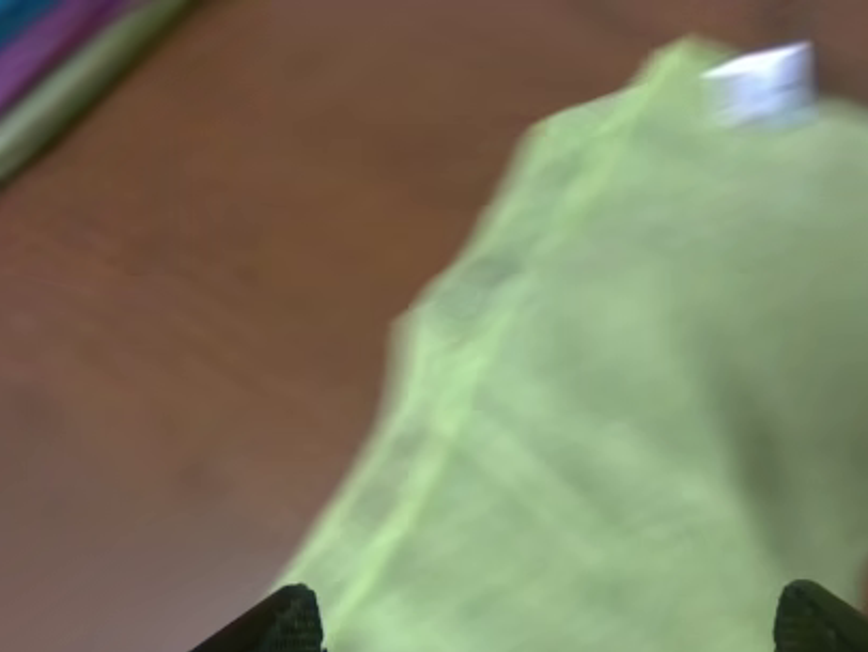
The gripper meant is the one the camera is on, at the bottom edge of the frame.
1. Tell me whether the hand should shift up or down, as the wrist camera sees it, to point at the small white tag. Tell me briefly.
Up.
2. What's the along-axis gap between the gripper tips and the green cloth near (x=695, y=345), in centimetres? No need to be exact. Tell me briefly.
Roughly 14 cm ahead of the tips.
3. Is the closest approach of the TCP's axis to the green cloth within 3.3 cm? Return a boolean.
False
4. Test item: indicate whether the small white tag is located left or right of the gripper. Answer in a sentence.
It's right for the small white tag.
5. What forward advance puts the fingertips level with the small white tag, in centimetres? No need to be exact. Tell me briefly.
Approximately 19 cm.
